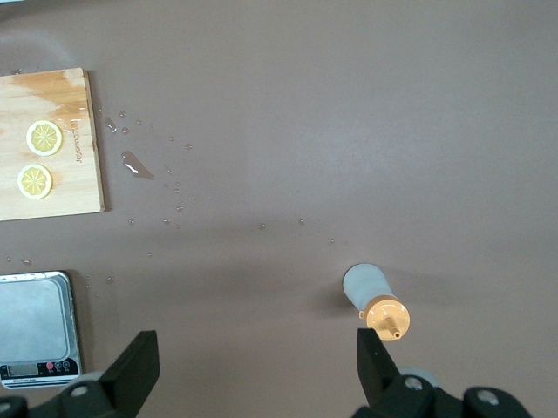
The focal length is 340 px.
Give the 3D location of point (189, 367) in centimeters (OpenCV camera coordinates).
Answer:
(-16.3, 28.1, 59.7)

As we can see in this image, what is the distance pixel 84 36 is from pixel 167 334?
1.737ft

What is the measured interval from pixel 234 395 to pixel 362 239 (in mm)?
359

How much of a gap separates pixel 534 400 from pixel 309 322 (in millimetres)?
407

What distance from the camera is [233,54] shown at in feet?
1.80

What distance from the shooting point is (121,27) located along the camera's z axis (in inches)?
21.82

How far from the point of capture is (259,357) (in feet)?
1.94

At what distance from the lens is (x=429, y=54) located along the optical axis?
535mm

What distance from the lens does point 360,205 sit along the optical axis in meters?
0.56

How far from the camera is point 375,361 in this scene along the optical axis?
0.12 meters

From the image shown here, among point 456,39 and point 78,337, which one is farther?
point 78,337

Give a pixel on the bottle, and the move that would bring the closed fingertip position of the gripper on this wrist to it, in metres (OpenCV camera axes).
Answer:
(370,289), offset (0.133, 0.049, 0.300)

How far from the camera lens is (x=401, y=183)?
55.4cm

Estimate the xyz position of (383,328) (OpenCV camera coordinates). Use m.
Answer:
(0.123, 0.143, 0.406)

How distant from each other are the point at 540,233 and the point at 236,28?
60.2cm

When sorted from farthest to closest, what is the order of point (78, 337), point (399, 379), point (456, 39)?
1. point (78, 337)
2. point (456, 39)
3. point (399, 379)

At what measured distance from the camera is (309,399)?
0.59m

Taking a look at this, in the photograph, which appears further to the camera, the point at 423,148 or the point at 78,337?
the point at 78,337
